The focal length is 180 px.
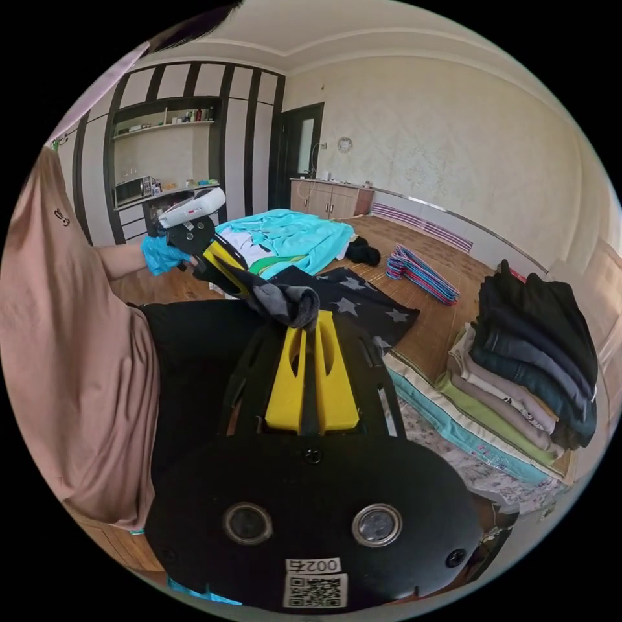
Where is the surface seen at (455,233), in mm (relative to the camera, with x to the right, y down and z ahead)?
(1740, -994, 1688)

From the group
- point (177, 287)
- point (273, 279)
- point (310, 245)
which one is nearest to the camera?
point (273, 279)

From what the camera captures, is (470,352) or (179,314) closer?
(470,352)

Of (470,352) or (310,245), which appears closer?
(470,352)

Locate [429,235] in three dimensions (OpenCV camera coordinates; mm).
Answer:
(1474, -1001, 1890)

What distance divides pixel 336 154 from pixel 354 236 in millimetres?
2425

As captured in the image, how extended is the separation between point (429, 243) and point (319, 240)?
1485 millimetres

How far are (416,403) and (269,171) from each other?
4.236 meters

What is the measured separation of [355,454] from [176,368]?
1.104 ft

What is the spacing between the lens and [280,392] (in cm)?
6.9

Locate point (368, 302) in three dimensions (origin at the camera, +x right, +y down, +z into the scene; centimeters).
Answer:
(18.2, -4.2, 58.1)

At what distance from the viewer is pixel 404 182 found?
1.827 metres

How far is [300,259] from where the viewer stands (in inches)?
28.90

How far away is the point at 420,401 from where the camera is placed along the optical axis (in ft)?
1.320

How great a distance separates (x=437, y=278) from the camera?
27.06 inches

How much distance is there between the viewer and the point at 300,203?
8.353 feet

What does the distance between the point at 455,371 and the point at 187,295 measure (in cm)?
201.1

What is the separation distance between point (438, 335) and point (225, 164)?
3819 mm

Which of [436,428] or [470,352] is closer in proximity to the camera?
[470,352]

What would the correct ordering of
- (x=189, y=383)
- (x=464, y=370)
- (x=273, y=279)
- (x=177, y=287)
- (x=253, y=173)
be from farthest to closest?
(x=253, y=173) → (x=177, y=287) → (x=273, y=279) → (x=464, y=370) → (x=189, y=383)

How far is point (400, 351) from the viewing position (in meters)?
0.482

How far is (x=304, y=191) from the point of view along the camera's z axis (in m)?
2.394

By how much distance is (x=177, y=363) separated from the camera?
0.889ft
